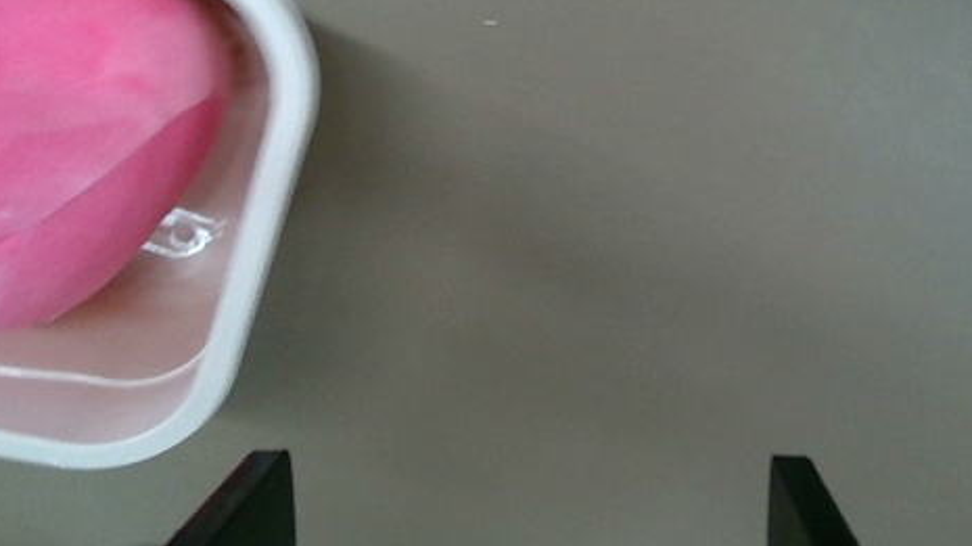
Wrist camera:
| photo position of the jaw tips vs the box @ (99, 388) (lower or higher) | lower |
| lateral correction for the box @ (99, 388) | left |
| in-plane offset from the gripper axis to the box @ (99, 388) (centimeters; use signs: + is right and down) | (-24.7, 7.8) |
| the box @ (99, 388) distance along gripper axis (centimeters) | 25.2 |
